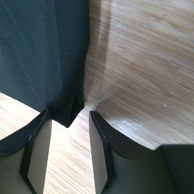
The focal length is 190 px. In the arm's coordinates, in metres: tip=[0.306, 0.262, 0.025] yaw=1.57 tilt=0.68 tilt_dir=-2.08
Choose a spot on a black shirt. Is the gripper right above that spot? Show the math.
Black shirt: at (13, 32)
Where the gripper would land: (69, 114)
Offset right in the image ≈ -0.045 m
Offset up in the image ≈ 0.057 m
Image right, in the arm's axes = (cos(yaw), sin(yaw)) = (cos(1.57), sin(1.57)) = (0.001, 1.000)
Image up, in the arm's axes = (-sin(yaw), cos(yaw)) = (-1.000, 0.001)
Move = offset right × image right + offset up × image up = -0.045 × (0.001, 1.000) + 0.057 × (-1.000, 0.001) = (-0.057, -0.045) m
New position = tip + move = (0.306, 0.262) + (-0.057, -0.045) = (0.249, 0.217) m
Distance to move = √((-0.057)² + (-0.045)²) = 0.073 m
Lined up (within 0.02 m)? 0.073 ≥ 0.02, so no
